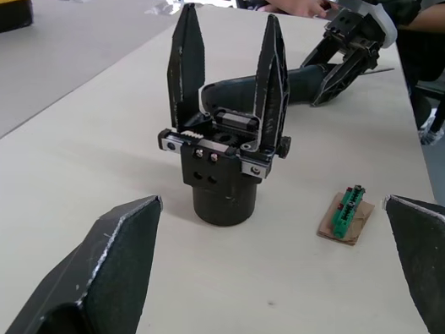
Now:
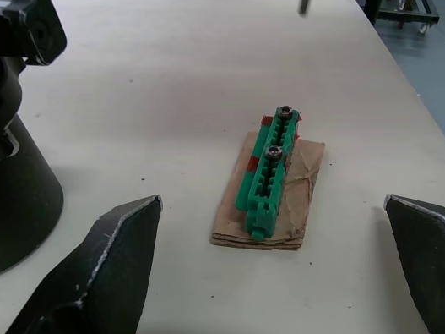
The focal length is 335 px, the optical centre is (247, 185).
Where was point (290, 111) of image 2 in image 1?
[361, 187]
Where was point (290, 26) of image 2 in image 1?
[370, 134]
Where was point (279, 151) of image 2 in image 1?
[353, 204]
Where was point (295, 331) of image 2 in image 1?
[347, 271]
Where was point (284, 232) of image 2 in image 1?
[348, 237]
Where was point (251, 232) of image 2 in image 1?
[335, 233]
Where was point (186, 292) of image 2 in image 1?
[306, 249]
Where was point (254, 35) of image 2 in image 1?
[348, 137]
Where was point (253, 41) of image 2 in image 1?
[347, 141]
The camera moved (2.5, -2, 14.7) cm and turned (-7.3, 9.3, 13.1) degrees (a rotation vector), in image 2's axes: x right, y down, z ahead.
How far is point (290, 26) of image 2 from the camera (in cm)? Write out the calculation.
In image 1: (370, 134)
Lens distortion: small
Corrected for the turn = (370, 134) rotated by (7.3, -9.3, -13.1) degrees = (295, 72)
Disparity in y = 72 − 26 = 46 px
Pixels from centre = 72 − 185 = -113 px
Depth = (focal length × move down − pixels from centre × move ahead) ÷ disparity = (335 × (-2) − (-113) × 14.7) ÷ 46 = (-670 − (-1661.1)) ÷ 46 = 991.1 ÷ 46 = 21.5 cm
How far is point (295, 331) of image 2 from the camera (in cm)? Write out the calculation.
In image 1: (347, 271)
Lens distortion: small
Corrected for the turn = (347, 271) rotated by (7.3, -9.3, -13.1) degrees = (300, 207)
Disparity in y = 207 − 331 = -124 px
Pixels from centre = 207 − 185 = 22 px
Depth = (focal length × move down − pixels from centre × move ahead) ÷ disparity = (335 × (-2) − 22 × 14.7) ÷ (-124) = (-670 − 323.4) ÷ (-124) = -993.4 ÷ (-124) = 8.0 cm
